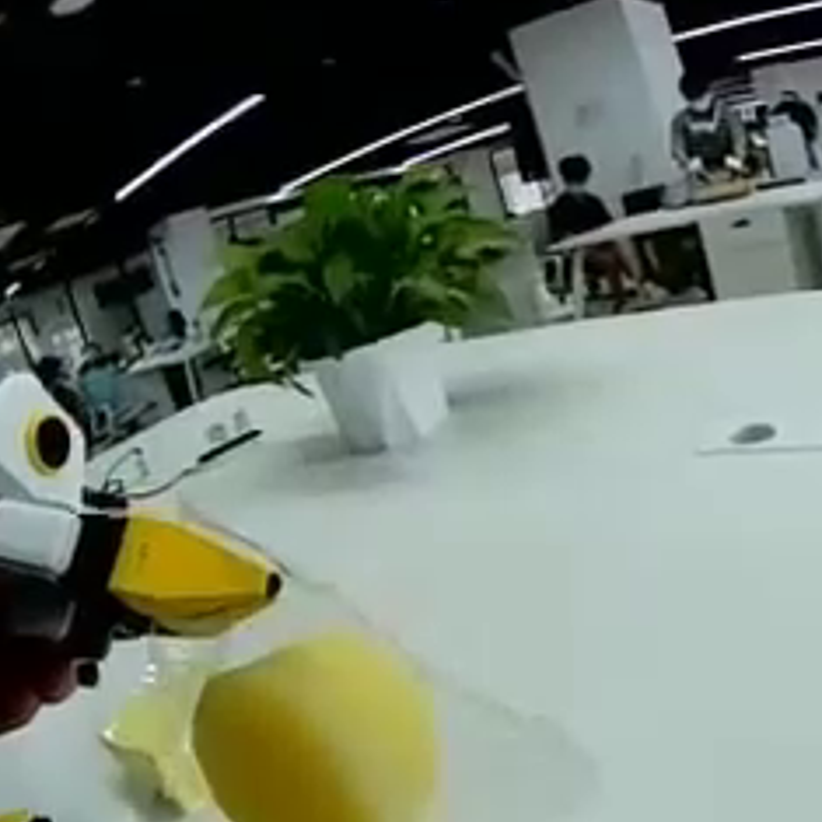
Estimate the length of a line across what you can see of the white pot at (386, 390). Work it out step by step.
Real span ≈ 13.4 cm
Edge pixels: (332, 417), (438, 378)
Apparent span = sqrt((438 - 332)^2 + (417 - 378)^2) = 113 px
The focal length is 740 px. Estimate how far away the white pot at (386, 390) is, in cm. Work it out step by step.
Depth = focal length * real span / apparent span = 740 * 13.4 / 113 = 87.8 cm
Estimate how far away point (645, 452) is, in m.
0.628
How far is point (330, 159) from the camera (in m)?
5.624
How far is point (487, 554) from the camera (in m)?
0.537
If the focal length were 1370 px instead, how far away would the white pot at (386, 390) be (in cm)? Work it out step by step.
Depth = focal length * real span / apparent span = 1370 * 13.4 / 113 = 162.5 cm
